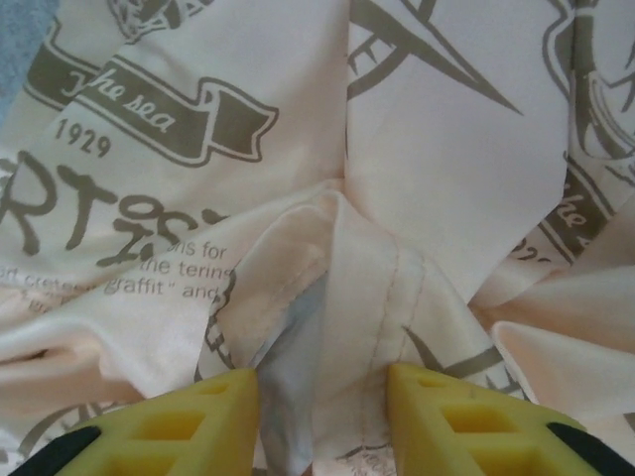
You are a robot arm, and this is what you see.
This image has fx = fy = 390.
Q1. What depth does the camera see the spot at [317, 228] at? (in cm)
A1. Around 10.7 centimetres.

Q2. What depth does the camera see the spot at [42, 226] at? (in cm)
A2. Around 12.2 centimetres.

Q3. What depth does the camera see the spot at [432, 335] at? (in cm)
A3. Around 8.9 centimetres.

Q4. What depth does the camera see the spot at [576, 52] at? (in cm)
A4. Around 9.7 centimetres.

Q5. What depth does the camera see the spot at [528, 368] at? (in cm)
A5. Around 11.0 centimetres.

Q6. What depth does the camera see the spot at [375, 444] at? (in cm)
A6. Around 9.5 centimetres.

